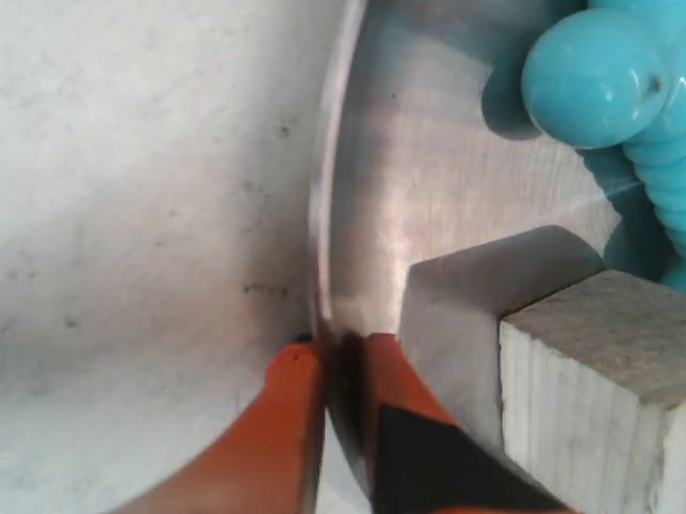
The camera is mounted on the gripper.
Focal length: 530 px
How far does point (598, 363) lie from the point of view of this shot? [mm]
121

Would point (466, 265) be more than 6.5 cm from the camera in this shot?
Yes

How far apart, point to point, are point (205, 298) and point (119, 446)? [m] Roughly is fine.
0.03

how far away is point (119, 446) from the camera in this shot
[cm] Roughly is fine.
10

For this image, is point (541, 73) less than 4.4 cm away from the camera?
No

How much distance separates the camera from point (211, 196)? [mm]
99

